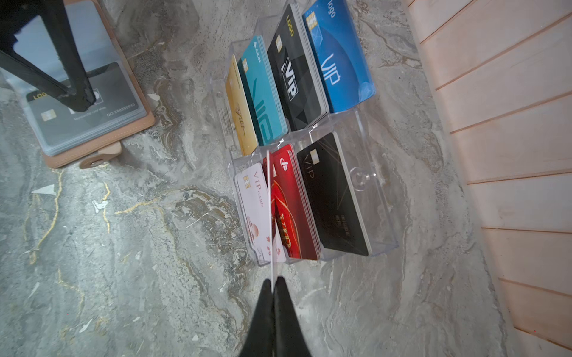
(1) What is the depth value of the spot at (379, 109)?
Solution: 27.4cm.
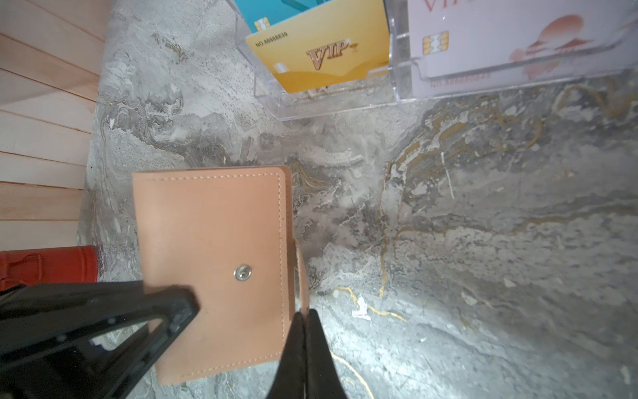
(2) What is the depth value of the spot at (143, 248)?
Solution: 10.6cm.
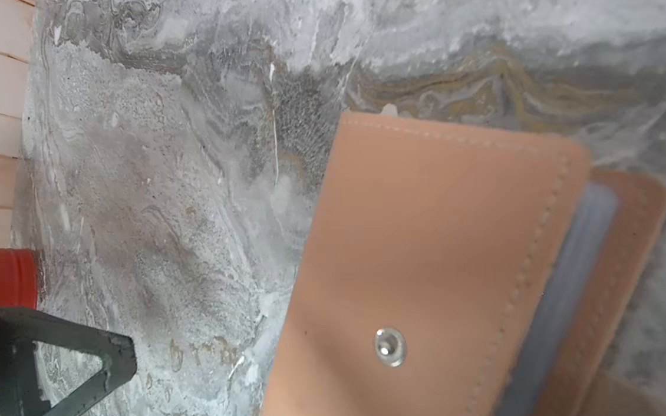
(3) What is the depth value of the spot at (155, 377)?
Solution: 21.1cm.
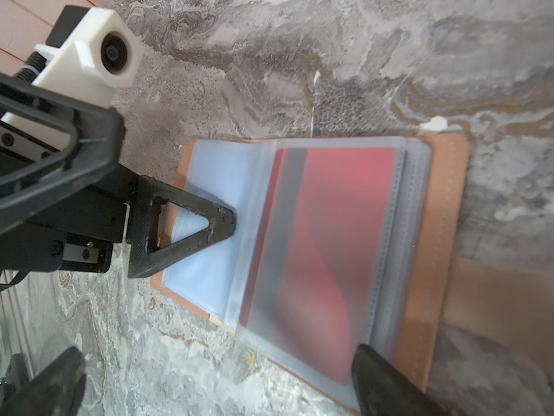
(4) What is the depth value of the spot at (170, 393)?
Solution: 16.6cm.
